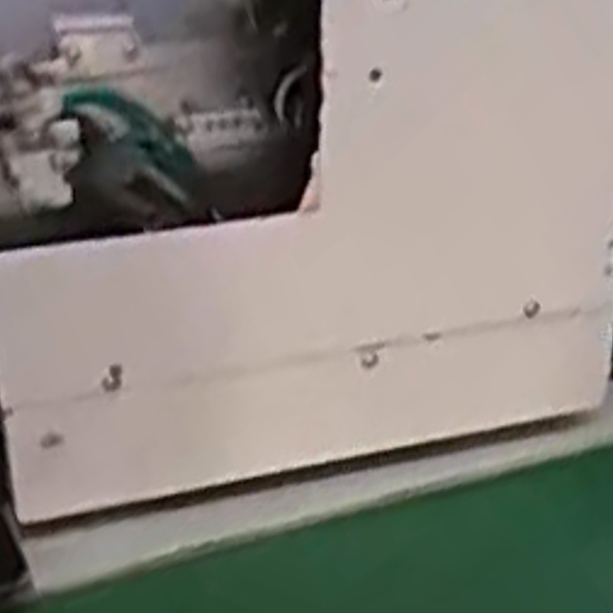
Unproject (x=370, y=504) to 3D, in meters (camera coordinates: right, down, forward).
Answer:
(0.033, 0.102, 0.735)

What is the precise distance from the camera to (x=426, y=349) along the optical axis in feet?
2.407

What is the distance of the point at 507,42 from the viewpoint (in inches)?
26.24

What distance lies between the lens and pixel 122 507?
699 millimetres

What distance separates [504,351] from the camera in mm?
751

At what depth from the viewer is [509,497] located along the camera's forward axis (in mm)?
775

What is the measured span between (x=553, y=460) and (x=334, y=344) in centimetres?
15.3

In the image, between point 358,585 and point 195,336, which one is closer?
point 195,336

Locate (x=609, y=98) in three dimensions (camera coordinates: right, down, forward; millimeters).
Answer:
(147, -101, 703)

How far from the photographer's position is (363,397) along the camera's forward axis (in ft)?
2.402

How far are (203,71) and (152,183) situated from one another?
10.1cm

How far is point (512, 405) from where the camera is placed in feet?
2.510

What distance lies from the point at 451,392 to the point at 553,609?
17.0cm

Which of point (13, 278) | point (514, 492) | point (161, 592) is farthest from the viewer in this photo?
point (514, 492)

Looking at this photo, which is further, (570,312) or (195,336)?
(570,312)

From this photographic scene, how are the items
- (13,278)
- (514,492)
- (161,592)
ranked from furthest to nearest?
1. (514,492)
2. (161,592)
3. (13,278)

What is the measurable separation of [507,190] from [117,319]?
0.202 m

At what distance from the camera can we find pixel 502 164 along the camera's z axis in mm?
701

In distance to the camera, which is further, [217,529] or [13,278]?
[217,529]

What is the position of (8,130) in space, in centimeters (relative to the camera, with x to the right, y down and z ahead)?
(-13.6, -8.0, 66.9)

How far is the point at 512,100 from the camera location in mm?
683

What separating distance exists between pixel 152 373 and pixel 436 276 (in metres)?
0.151
